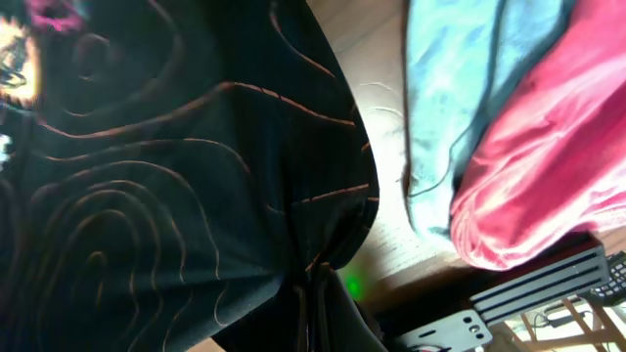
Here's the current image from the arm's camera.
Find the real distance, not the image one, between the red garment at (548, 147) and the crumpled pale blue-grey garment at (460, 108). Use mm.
roughly 54 mm

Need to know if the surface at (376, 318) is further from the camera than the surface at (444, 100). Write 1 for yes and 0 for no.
1

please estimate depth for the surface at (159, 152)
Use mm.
180 mm.

